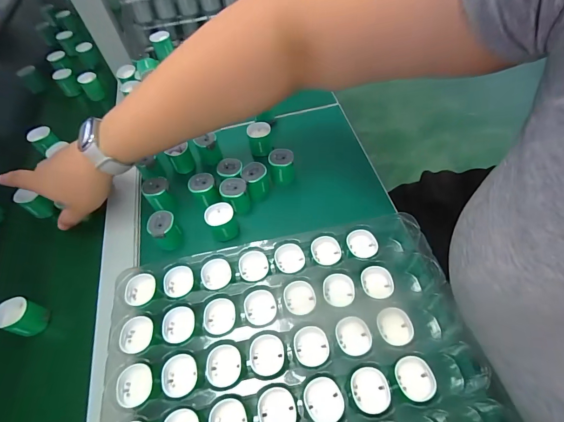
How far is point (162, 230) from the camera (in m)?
0.33
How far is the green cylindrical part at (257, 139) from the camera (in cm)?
41.6
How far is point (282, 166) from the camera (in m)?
0.37
